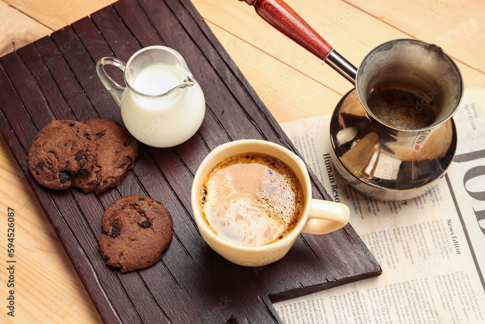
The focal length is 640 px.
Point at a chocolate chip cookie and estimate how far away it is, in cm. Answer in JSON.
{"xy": [135, 232], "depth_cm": 48.4}
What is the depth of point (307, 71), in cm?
59.5
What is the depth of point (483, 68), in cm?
59.3
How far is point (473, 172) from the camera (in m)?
0.563
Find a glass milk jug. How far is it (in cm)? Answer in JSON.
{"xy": [156, 96], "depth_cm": 45.7}
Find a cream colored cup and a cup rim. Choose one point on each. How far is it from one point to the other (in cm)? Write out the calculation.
Cream colored cup: at (309, 218), depth ≈ 43.7 cm
Cup rim: at (302, 181), depth ≈ 45.2 cm
Difference across the image ≈ 2.5 cm
Depth difference = 45.2 − 43.7 = 1.5 cm
Straight-line distance = √(difference across the image² + depth difference²) = √(2.5² + 1.5²) = 2.9 cm
